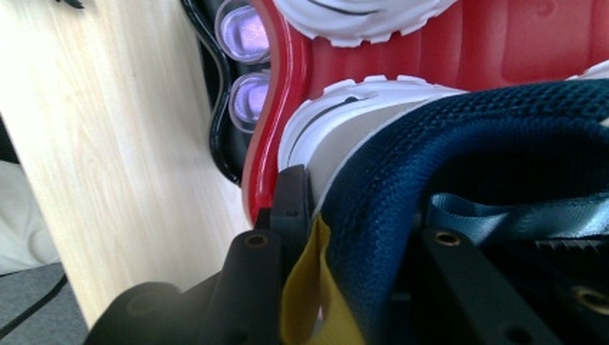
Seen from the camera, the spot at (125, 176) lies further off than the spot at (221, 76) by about 8cm.
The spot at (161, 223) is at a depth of 45cm.
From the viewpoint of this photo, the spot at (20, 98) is 37cm away.
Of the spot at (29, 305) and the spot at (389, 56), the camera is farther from the spot at (29, 305).
